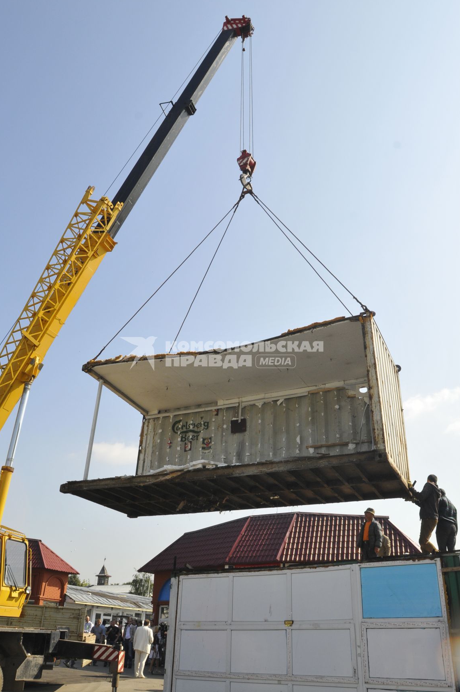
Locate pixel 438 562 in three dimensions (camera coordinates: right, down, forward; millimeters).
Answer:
(2305, 2395, 5992)

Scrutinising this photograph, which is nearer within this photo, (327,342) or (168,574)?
(327,342)

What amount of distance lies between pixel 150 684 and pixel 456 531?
979cm

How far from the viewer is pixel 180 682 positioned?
7186 millimetres

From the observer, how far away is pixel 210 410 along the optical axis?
13.3 metres

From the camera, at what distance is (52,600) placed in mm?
26615

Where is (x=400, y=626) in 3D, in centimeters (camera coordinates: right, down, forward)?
(189, 311, 598)

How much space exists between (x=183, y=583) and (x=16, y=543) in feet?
16.8

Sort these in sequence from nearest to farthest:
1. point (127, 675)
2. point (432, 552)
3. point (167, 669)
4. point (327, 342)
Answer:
point (432, 552)
point (167, 669)
point (327, 342)
point (127, 675)

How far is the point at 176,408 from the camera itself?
1360 cm

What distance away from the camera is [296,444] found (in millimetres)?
11658

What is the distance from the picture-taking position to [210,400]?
13.3m

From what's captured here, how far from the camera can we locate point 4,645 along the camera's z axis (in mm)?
10208

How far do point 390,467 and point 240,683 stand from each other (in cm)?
434

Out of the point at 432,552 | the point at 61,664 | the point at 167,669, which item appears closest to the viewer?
the point at 432,552

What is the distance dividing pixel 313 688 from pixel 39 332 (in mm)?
8719

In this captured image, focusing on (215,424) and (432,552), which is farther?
(215,424)

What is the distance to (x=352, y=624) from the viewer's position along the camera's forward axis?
20.6 ft

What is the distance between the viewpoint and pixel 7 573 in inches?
421

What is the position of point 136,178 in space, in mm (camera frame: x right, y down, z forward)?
(-2413, -4311, 13983)

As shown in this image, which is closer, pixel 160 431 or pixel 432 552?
pixel 432 552

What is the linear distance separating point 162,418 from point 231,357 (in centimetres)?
342

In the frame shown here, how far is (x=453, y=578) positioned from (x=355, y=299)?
5909 millimetres
